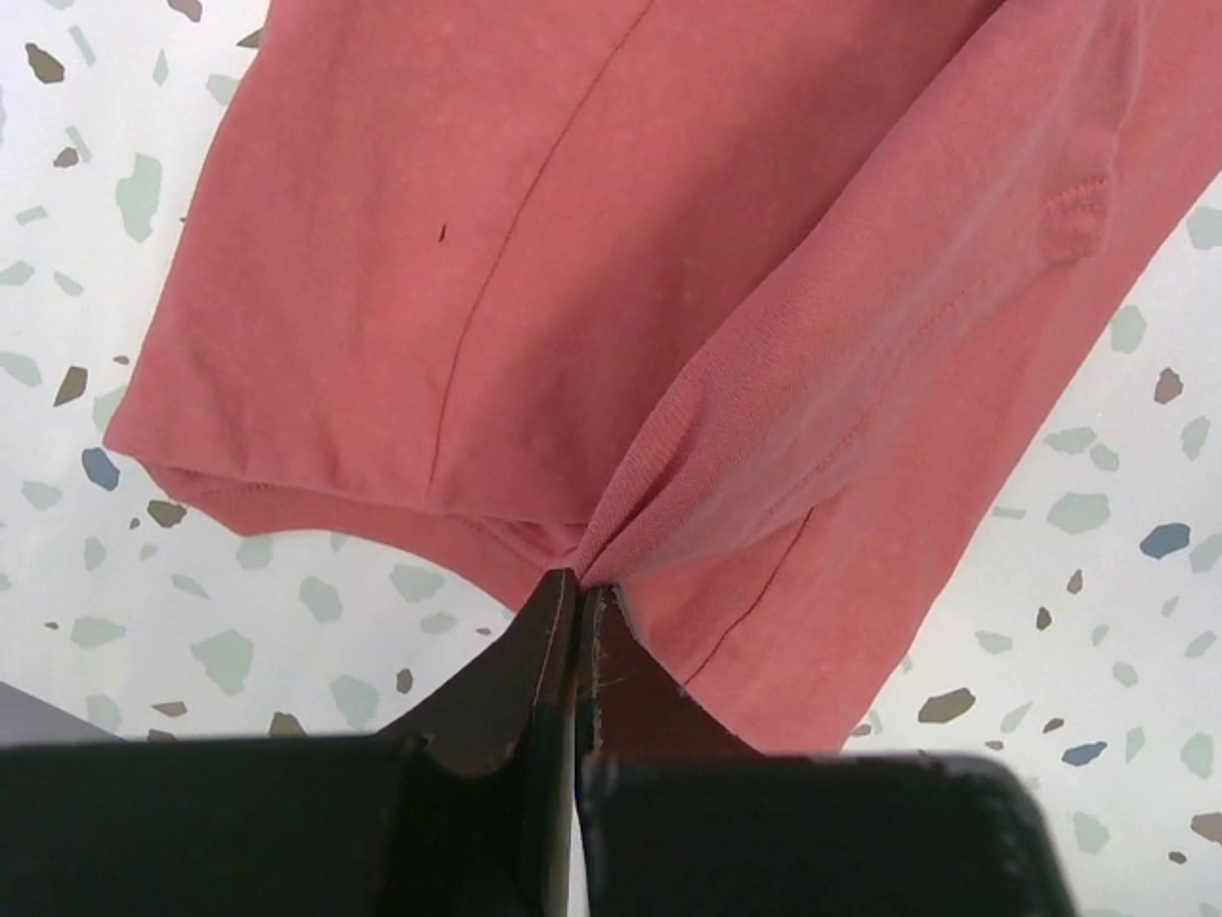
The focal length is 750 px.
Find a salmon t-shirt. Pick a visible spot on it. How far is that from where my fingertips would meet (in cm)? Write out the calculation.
Where the fingertips would meet: at (582, 587), depth ~ 14.8 cm
Salmon t-shirt: at (694, 304), depth ~ 22.8 cm
Ahead = object depth - fingertip depth = 22.8 - 14.8 = 8.0 cm
Right of the fingertips ~ 3.0 cm
Down from the fingertips ~ -7.3 cm
Total distance = sqrt(ahead**2 + right**2 + down**2) = sqrt(8.0**2 + 3.0**2 + (-7.3)**2) = 11.2 cm
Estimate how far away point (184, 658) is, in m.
0.28
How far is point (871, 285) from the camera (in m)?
0.17
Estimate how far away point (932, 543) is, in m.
0.24
